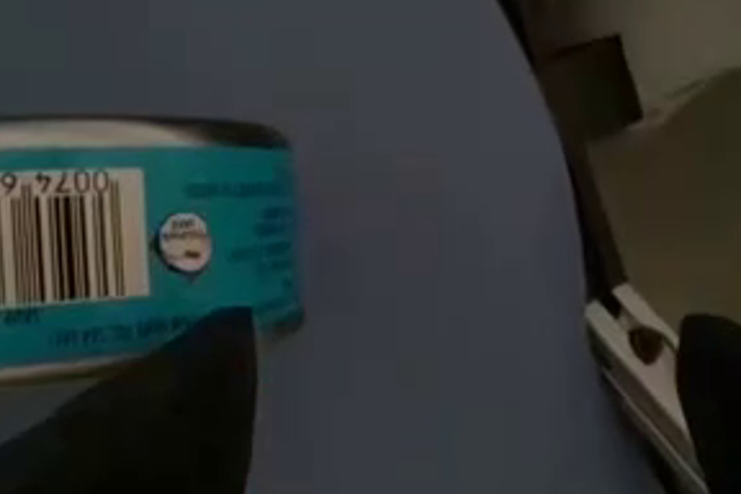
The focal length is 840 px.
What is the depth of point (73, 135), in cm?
11.3
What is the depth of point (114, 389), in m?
0.08
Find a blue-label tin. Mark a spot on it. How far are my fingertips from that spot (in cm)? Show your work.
Where the fingertips would meet: pixel (480, 358), depth ≈ 11.0 cm
Blue-label tin: pixel (16, 250), depth ≈ 11.0 cm
Ahead = object depth - fingertip depth = 11.0 - 11.0 = 0.0 cm
Right of the fingertips ≈ -6.1 cm
Down from the fingertips ≈ -1.4 cm
Straight-line distance = sqrt(ahead^2 + right^2 + down^2) = sqrt(0.0^2 + (-6.1)^2 + (-1.4)^2) = 6.3 cm
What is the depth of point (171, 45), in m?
0.20
